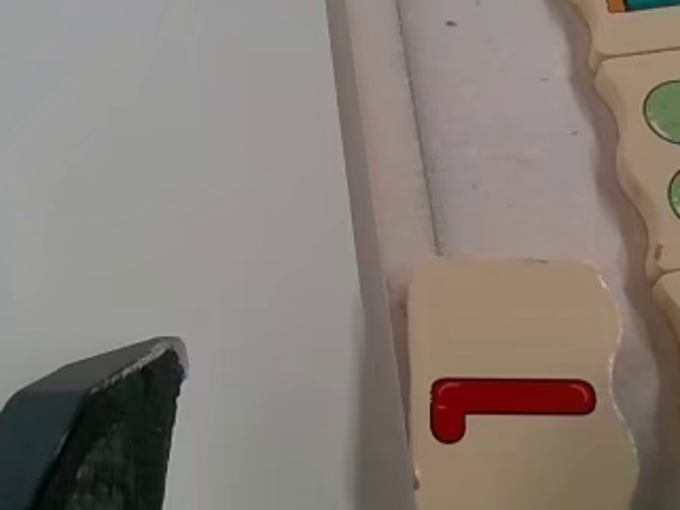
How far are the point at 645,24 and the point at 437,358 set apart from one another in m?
0.064

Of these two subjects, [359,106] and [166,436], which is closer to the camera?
[166,436]

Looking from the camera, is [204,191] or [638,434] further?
[204,191]

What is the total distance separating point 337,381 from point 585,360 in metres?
0.035

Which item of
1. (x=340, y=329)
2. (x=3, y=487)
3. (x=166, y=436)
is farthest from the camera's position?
(x=340, y=329)

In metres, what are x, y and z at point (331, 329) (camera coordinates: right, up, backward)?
(-0.001, -0.011, -0.122)

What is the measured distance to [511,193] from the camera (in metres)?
0.122

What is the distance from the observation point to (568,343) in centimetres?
10.8

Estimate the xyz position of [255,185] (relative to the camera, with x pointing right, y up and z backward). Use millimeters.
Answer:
(-13, 11, -133)

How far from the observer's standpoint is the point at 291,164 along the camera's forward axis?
134mm

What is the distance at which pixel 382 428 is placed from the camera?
0.116 m

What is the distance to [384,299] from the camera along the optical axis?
0.118 meters

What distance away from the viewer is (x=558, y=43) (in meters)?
0.132

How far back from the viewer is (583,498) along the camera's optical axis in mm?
99

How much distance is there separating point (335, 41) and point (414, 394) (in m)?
0.065

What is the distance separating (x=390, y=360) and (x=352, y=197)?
0.090 ft

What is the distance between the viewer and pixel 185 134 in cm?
13.9

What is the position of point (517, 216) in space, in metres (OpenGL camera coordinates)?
(0.026, 0.006, -0.120)

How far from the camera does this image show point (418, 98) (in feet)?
0.433

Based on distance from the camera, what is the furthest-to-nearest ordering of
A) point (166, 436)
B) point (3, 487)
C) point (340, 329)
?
1. point (340, 329)
2. point (166, 436)
3. point (3, 487)

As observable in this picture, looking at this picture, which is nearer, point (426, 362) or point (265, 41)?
point (426, 362)

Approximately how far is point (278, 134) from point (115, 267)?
3.4 centimetres

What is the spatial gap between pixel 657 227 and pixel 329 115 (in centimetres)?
5.4
